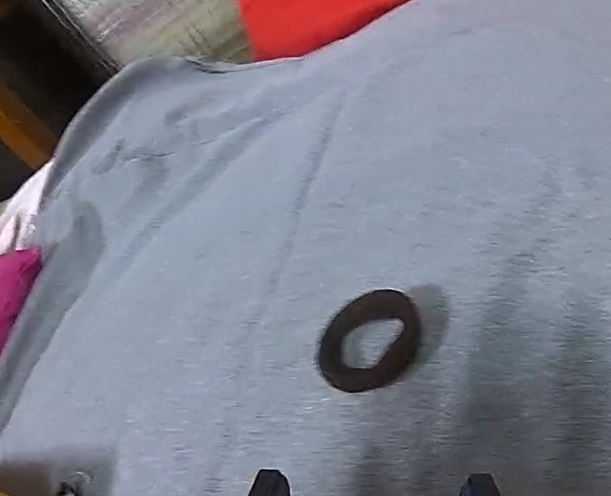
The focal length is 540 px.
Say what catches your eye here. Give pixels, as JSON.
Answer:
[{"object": "dark ring", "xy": [371, 340]}]

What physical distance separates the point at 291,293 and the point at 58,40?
3.242ft

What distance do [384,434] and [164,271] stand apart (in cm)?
27.5

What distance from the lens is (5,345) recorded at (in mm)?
517

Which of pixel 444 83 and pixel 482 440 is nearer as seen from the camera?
pixel 482 440

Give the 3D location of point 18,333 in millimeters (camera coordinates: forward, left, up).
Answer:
(521, 311, -79)

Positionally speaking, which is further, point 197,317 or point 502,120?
point 197,317

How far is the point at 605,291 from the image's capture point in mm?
186

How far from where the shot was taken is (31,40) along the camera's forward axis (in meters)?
0.959

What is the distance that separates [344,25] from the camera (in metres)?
0.651

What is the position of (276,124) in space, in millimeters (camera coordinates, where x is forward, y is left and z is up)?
(494, 29, 115)

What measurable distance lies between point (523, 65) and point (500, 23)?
0.304ft

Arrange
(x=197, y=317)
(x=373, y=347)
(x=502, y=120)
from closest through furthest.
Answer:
(x=373, y=347) → (x=502, y=120) → (x=197, y=317)

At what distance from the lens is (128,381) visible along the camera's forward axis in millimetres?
350

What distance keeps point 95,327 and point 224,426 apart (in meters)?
0.240

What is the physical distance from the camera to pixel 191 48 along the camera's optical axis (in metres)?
1.010

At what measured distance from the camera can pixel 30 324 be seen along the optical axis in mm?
526

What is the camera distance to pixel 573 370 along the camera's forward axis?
172 millimetres
